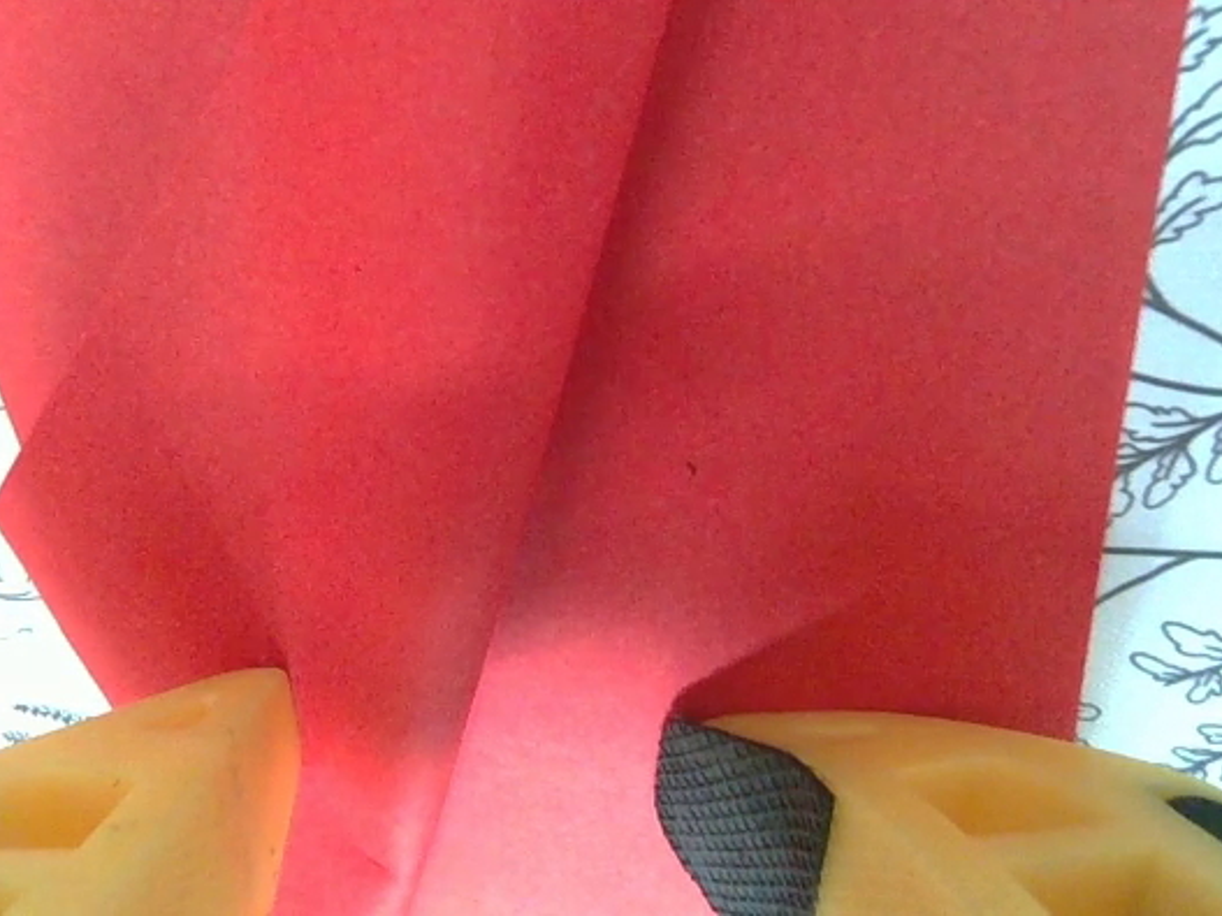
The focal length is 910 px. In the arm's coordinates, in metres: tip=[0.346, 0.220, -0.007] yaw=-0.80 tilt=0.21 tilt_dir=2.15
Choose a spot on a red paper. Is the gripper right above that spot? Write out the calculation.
Red paper: at (488, 423)
Where the gripper would land: (523, 703)
Offset right in the image ≈ 0.001 m
Offset up in the image ≈ 0.040 m
Image right, in the arm's axes = (cos(yaw), sin(yaw)) = (cos(-0.80), sin(-0.80)) = (0.697, -0.717)
Image up, in the arm's axes = (-sin(yaw), cos(yaw)) = (0.717, 0.697)
Move = offset right * image right + offset up * image up = 0.001 * (0.697, -0.717) + 0.040 * (0.717, 0.697) = (0.029, 0.027) m
Goal = tip + move = (0.346, 0.220) + (0.029, 0.027) = (0.375, 0.247) m
Distance to move = sqrt(0.029^2 + 0.027^2) = 0.040 m
Lined up (within 0.02 m)? 0.040 >= 0.02, so no
